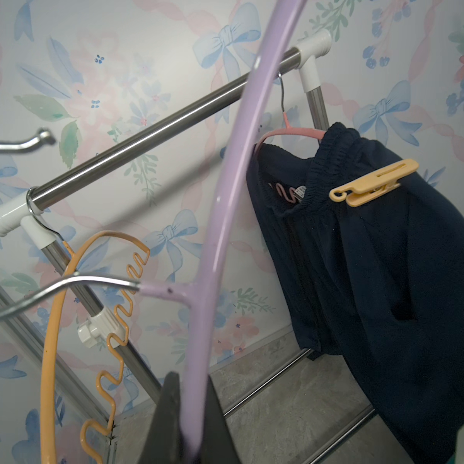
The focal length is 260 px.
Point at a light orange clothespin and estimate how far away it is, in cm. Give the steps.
Location: (377, 182)
Edges: (335, 201), (418, 166)
Size in the image = √((418 − 335)² + (201 − 166)²) = 90 px
Real size ≈ 7.5 cm
Distance from the camera = focal length × real size / size in the image = 260 × 7.5 / 90 = 21.7 cm
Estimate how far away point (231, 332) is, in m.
0.713
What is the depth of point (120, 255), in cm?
61.0
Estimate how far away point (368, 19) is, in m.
0.531
